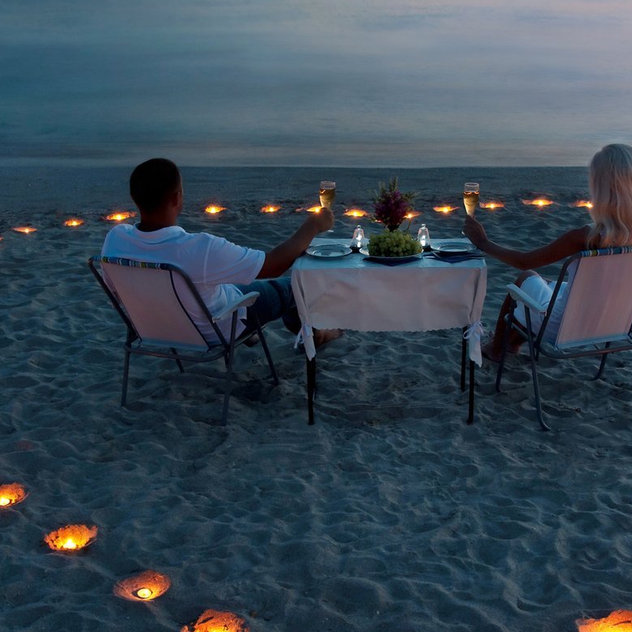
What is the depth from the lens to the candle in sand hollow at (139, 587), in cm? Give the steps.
Opposite edges: (119, 596), (168, 577)
Physical size across the line of sight ≈ 18.4 cm
Size in pixels = √((168 − 119)² + (596 − 577)²) = 53 px
Focal length ≈ 990 px
Depth = focal length × physical size / size in pixels = 990 × 18.4 / 53 = 343.7 cm
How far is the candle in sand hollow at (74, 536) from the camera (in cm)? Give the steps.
Opposite edges: (44, 537), (96, 537)
Physical size across the line of sight ≈ 19.6 cm
Size in pixels = 96 − 44 = 52 px
Depth = focal length × physical size / size in pixels = 990 × 19.6 / 52 = 373.2 cm
